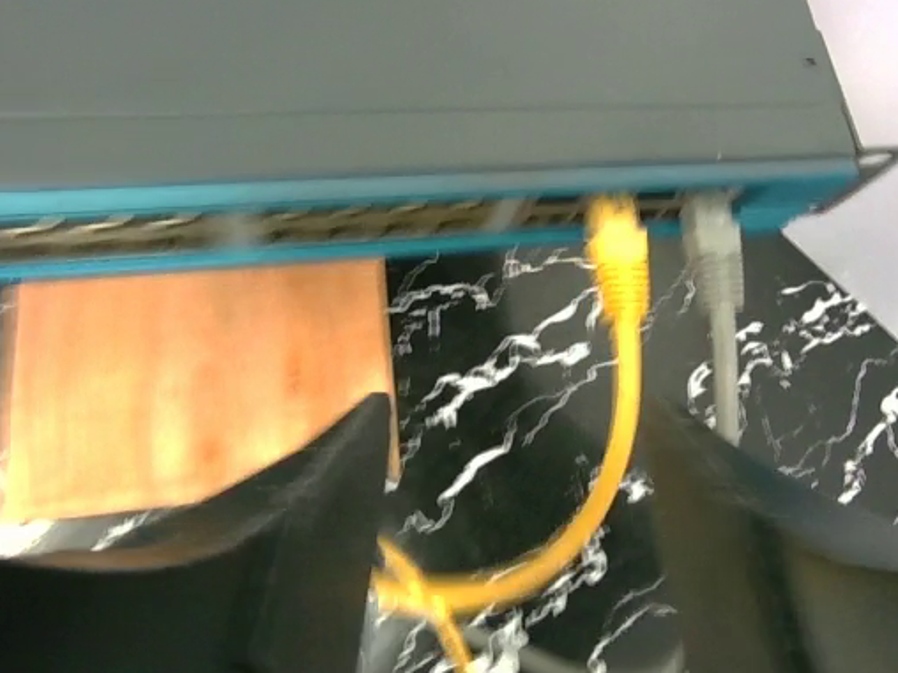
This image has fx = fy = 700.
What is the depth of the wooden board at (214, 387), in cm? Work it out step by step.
Actual size ~ 22.8 cm
Edges: (0, 404), (392, 374)
Size in the image = sqrt((392 - 0)**2 + (404 - 374)**2) = 393 px
Depth = focal length * actual size / size in the image = 700 * 22.8 / 393 = 40.6 cm
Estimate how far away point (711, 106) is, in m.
0.179
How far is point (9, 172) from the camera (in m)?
0.133
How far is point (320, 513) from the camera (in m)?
0.093
